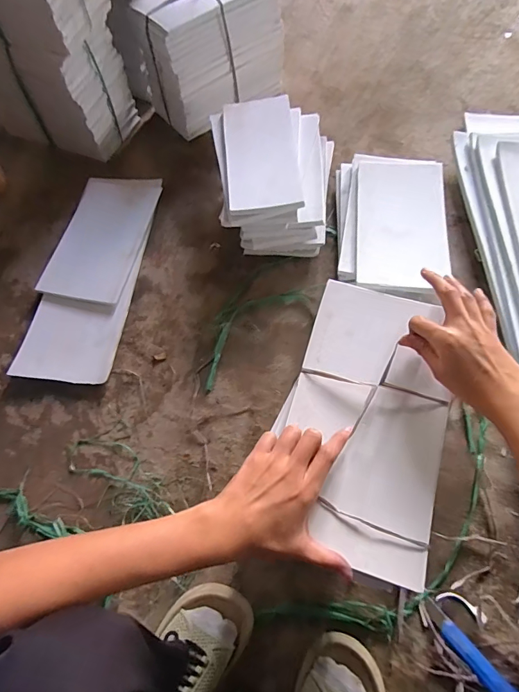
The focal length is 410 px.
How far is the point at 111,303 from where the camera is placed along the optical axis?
0.76 metres

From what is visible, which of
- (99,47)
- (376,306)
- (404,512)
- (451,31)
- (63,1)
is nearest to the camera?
(404,512)

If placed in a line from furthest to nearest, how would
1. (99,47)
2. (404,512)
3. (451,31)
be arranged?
(451,31) → (99,47) → (404,512)

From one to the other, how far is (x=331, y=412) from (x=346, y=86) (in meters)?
0.97

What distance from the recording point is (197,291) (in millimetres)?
778

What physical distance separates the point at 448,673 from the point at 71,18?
1.16 meters

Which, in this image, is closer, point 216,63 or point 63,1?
point 63,1

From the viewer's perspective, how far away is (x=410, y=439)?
411 mm

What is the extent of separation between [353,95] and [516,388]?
3.081 ft

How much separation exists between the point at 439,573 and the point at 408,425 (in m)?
0.29

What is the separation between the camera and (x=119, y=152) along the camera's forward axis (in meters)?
0.97

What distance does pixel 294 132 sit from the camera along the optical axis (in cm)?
76.7

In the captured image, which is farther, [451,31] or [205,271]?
[451,31]

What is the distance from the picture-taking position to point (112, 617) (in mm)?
270

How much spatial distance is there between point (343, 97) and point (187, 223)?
1.741ft

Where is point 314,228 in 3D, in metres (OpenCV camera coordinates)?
(0.098, -0.211, 0.753)

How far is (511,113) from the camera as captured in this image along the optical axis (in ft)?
3.22

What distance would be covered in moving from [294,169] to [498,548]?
0.66 meters

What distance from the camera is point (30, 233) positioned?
85.9cm

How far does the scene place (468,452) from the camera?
63.2 cm

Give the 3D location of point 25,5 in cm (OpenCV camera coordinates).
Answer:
(-39.2, -56.8, 69.1)

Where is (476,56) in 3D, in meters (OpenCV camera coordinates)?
(0.554, -0.737, 1.084)

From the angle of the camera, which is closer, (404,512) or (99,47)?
(404,512)
